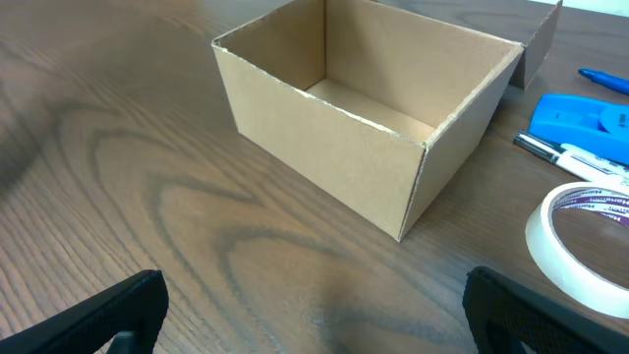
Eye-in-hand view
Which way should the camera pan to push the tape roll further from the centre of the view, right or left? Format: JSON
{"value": "left"}
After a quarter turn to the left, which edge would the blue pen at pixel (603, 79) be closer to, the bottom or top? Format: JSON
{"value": "top"}
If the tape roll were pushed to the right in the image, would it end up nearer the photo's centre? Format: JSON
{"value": "no"}
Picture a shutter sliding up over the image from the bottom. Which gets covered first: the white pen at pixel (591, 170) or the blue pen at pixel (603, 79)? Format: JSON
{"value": "the white pen"}
